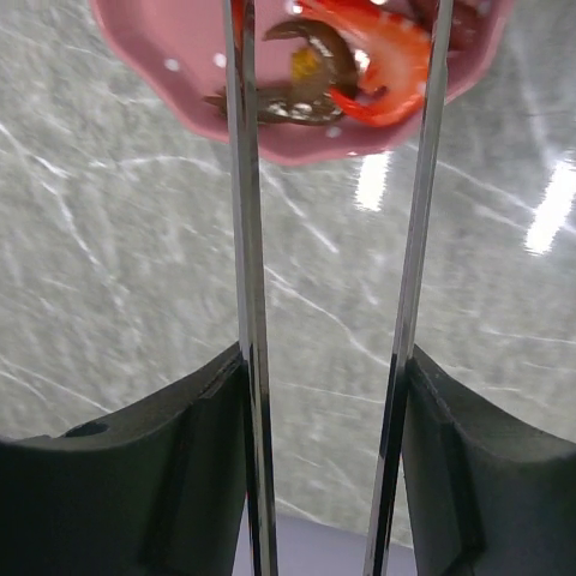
How far off is the pink dotted plate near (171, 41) from the hand's fingertips? Report lengths in inches.
Around 7.0 inches, I'd say.
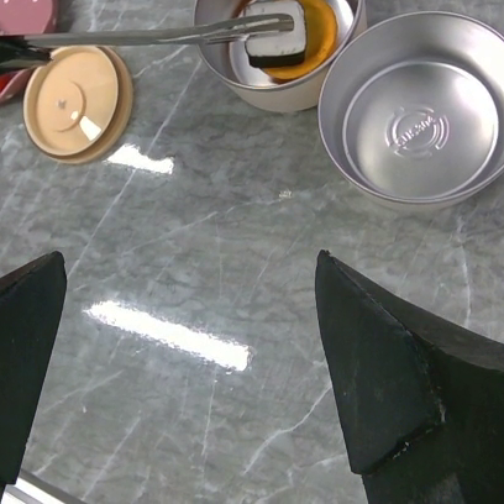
How far off is the metal tin near (426, 99) from the hand's fingertips? Report lengths in inches.
Around 10.2 inches, I'd say.
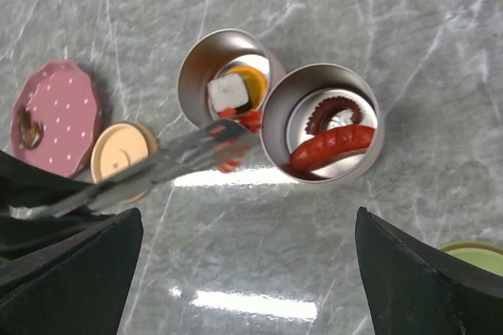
How far off is the green lid from the hand's fingertips? Report lengths in inches.
Around 11.2 inches, I'd say.
